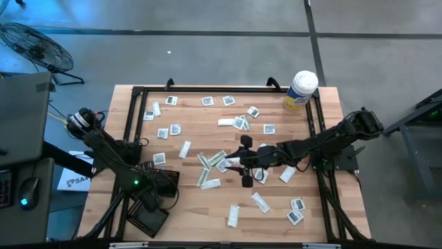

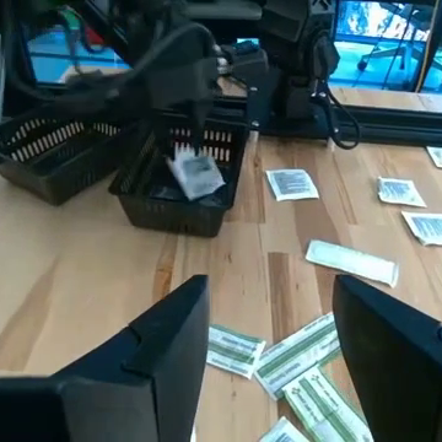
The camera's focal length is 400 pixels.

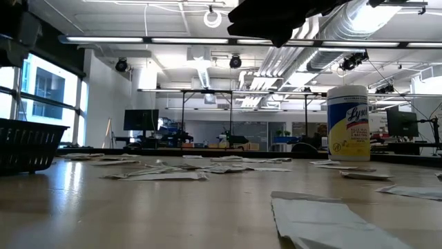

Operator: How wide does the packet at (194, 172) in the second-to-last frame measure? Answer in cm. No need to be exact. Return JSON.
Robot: {"result_cm": 5}
